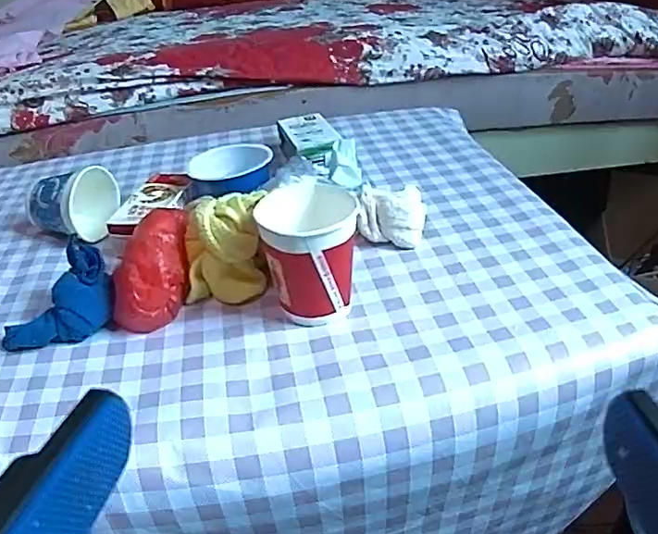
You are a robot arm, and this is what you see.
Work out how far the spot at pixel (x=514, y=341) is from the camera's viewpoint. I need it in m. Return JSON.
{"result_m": 0.357}
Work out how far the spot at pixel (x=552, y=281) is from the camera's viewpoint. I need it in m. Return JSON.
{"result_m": 0.410}
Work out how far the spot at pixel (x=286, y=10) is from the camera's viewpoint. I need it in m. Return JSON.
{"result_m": 1.174}
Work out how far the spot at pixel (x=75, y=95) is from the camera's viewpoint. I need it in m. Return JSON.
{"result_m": 0.759}
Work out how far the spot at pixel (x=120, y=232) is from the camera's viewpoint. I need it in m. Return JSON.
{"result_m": 0.481}
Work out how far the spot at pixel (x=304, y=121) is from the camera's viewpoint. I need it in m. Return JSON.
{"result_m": 0.651}
